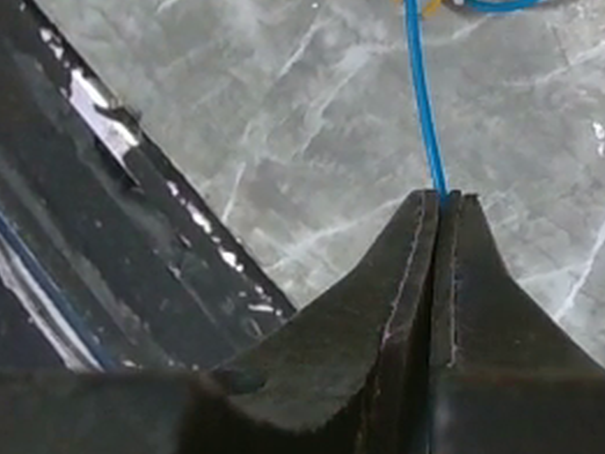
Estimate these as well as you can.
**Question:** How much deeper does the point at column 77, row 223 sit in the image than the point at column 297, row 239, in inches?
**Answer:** 1.9 inches

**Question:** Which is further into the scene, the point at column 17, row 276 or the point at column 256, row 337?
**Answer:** The point at column 17, row 276

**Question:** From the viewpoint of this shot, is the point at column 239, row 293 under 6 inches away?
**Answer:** No

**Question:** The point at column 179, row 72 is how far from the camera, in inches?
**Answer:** 9.6 inches

